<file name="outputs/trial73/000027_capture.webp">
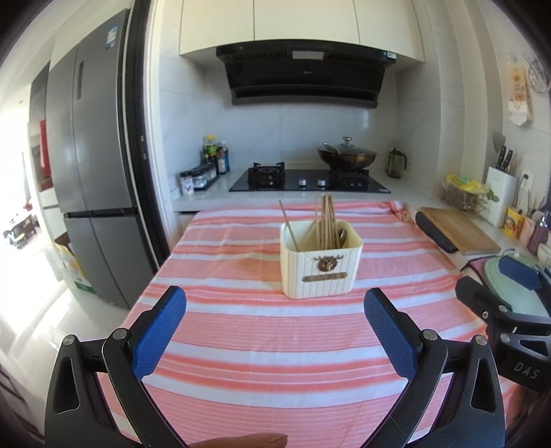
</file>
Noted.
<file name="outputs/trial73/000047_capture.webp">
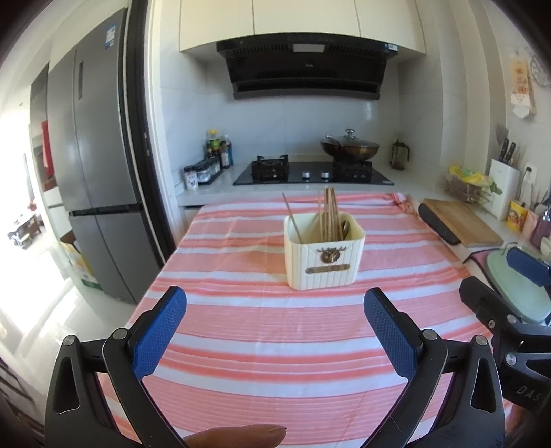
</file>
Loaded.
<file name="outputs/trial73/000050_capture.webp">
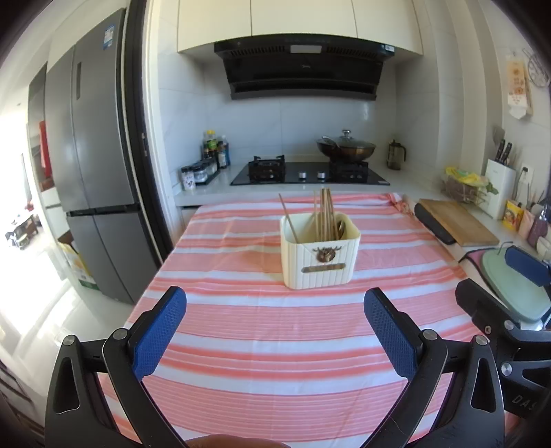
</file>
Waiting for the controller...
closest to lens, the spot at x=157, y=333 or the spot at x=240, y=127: spot at x=157, y=333
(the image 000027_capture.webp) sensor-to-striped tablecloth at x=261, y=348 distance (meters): 0.328
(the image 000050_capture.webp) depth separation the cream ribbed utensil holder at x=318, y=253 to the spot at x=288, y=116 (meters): 0.791
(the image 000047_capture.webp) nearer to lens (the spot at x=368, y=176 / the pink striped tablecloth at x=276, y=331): pink striped tablecloth at x=276, y=331
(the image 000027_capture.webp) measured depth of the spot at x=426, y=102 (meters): 0.741
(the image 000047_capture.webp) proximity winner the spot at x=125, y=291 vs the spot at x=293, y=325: spot at x=293, y=325
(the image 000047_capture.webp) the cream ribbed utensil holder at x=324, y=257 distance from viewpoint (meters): 0.401
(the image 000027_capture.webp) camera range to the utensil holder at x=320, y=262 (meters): 0.388
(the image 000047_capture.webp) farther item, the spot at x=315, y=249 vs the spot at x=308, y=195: spot at x=308, y=195
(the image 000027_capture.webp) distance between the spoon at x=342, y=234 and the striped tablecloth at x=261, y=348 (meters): 0.306
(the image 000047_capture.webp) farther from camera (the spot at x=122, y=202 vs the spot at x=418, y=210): spot at x=122, y=202
